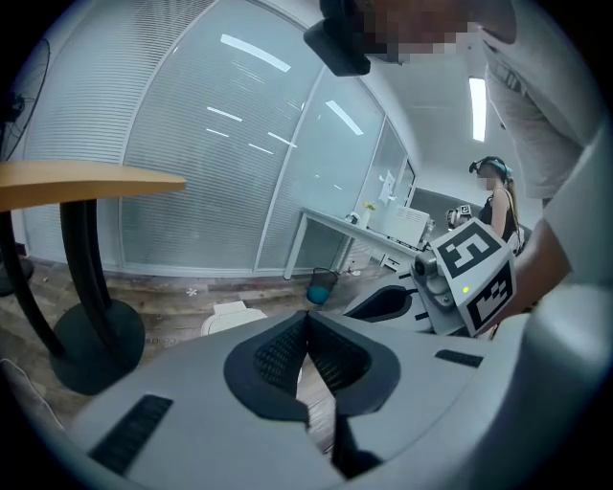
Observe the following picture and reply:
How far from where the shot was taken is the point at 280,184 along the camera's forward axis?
1103 millimetres

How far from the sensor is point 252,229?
3.708ft

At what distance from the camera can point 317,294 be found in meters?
1.22

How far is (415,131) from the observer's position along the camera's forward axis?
201.7 cm

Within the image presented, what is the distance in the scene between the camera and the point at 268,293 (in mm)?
1154

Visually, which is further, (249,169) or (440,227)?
(440,227)

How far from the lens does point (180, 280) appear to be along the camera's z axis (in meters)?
0.85

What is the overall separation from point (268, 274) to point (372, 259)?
9.350 ft

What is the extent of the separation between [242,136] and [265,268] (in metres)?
1.12

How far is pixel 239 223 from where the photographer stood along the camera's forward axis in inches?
41.36

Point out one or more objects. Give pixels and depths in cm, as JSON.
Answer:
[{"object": "white trash bin", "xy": [230, 316], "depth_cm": 39.8}]

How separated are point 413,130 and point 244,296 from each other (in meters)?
3.74

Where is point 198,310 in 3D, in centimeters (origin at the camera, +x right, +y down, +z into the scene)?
(-66.4, 40.9, 72.1)

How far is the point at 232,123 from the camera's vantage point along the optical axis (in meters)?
0.71

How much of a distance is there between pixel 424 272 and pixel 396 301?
60mm

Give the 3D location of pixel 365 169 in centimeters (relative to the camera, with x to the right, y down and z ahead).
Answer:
(72.2, -92.1, 160.6)

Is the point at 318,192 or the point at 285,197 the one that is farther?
the point at 318,192

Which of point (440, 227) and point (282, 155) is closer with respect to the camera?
point (282, 155)
